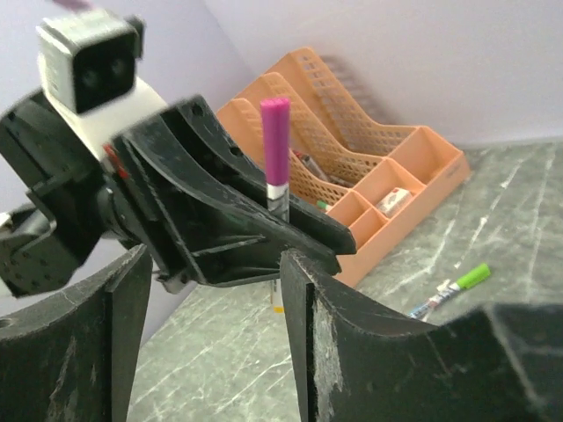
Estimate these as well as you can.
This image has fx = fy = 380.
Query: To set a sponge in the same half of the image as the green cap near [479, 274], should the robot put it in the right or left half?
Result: right
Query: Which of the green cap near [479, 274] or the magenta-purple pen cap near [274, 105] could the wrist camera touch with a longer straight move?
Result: the green cap
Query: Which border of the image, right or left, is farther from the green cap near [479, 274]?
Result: left
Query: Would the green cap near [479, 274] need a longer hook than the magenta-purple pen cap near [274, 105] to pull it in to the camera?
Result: yes
